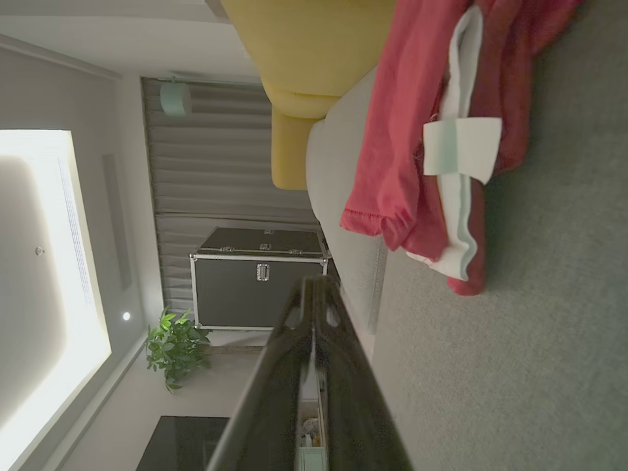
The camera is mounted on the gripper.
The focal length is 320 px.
The garment at (415, 130) is how far from the point at (354, 243)?
A: 0.5 feet
B: 1.0 feet
C: 1.7 feet
D: 0.3 feet
C
how far away is the garment at (415, 130) from the camera in this shot
A: 0.8 feet
B: 0.6 feet
B
Which is further into the scene, the point at (512, 181) or the dark flight case at (259, 279)?
A: the point at (512, 181)
B: the dark flight case at (259, 279)
B
If I'm looking through this camera, how far away is the plant at (174, 346)?
A: 4.9 feet
B: 10.1 feet
B
Estimate the camera's range to the point at (23, 50).
A: 14.2 feet
B: 6.6 feet
C: 9.7 feet
B
camera distance: the point at (188, 270) less than the point at (354, 243)?
A: Yes
B: No
B
I'd like the distance from the camera to the point at (127, 45).
A: 11.6 feet
B: 6.7 feet
B
If you stretched a string from the point at (23, 50) straight to the plant at (174, 346), how long would it be?
A: 17.2 feet
B: 8.4 feet
B
